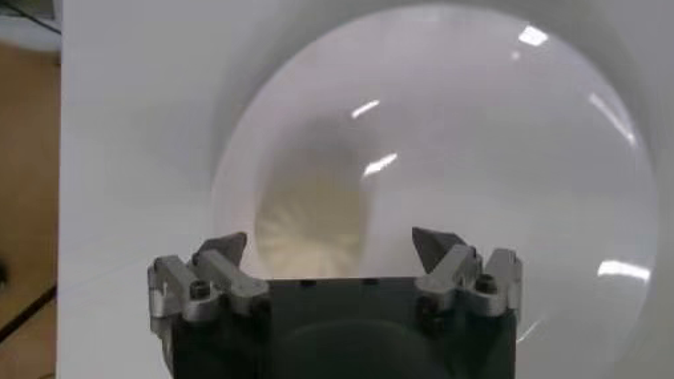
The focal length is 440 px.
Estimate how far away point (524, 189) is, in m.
0.326
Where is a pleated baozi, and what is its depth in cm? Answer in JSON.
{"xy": [310, 226], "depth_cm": 32.1}
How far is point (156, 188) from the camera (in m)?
0.330
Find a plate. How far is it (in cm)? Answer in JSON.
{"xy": [531, 160], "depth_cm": 32.3}
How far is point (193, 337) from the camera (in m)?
0.141
